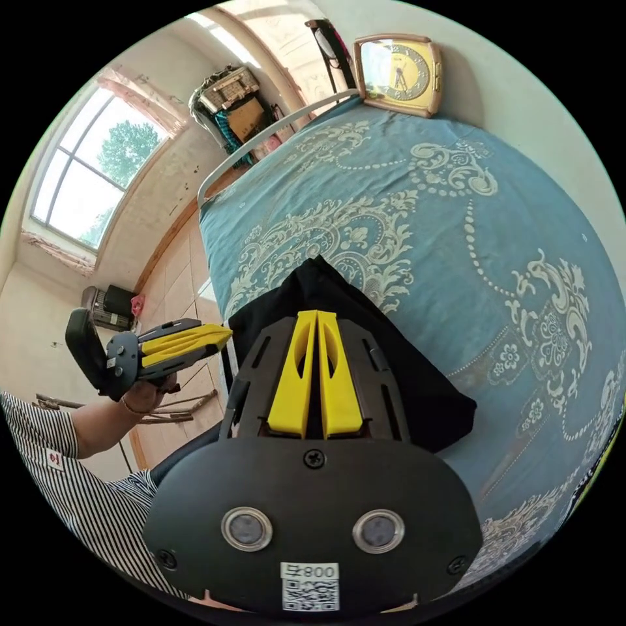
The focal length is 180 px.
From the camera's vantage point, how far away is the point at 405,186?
0.388 meters

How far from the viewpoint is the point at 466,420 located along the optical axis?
0.207 metres

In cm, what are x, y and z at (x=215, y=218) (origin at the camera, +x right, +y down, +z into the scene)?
(-46.7, -46.0, 70.6)

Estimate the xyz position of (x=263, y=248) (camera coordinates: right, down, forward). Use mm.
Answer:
(-158, -208, 519)

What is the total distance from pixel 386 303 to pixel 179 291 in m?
2.687

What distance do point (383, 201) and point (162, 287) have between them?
3458mm

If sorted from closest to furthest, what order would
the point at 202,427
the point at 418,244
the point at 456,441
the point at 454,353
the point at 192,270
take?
1. the point at 456,441
2. the point at 454,353
3. the point at 418,244
4. the point at 202,427
5. the point at 192,270

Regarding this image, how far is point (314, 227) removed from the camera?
46.6cm

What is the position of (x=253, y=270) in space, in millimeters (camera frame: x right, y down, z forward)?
(-185, -140, 512)

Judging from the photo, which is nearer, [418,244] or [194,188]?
[418,244]

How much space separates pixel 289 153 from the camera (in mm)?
639

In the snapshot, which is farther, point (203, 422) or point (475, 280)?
point (203, 422)

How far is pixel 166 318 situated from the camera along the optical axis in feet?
6.924

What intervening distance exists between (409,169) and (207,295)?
2.010 meters

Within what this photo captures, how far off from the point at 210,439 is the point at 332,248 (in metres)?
0.582

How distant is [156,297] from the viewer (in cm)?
249.9

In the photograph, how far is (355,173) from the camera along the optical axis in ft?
1.525

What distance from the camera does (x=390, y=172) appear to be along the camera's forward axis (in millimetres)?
416

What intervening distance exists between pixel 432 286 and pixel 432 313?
0.055m

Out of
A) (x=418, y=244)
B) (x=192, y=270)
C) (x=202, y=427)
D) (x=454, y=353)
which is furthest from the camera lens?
(x=192, y=270)

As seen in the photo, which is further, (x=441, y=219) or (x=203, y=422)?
(x=203, y=422)

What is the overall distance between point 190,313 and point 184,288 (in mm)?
522

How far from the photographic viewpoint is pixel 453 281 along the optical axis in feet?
0.989
